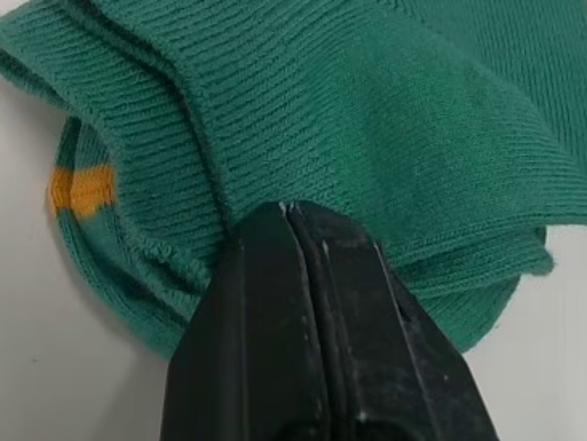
Check which of point (257,292) and point (210,263) is farther from the camera. Tell me briefly.
Point (210,263) is more distant.
Of point (533,34) and point (55,215), which is a longer way from the camera? Tell me briefly.
It would be point (533,34).
How far away from the viewer does the green socks near (363,80) sit? Answer in cm. Tell me briefly.
About 10.8 cm.
Estimate the camera's range to point (445,217). Answer in cm. Tell me briefly.
Point (445,217) sits about 9.9 cm away.
Where along the depth axis is point (494,31), counting from the camera? Answer in cm. Tell me briefly.
Somewhere near 13.1 cm.
Can you tell how far point (247,202) is from the camera? Answer in cm. Tell me briefly.
Around 9.1 cm.
If you measured straight from the green socks near (363,80) to point (445,217) with a ruler, what would you get? Answer in cm. Tell me briefly.
I get 2.7 cm.
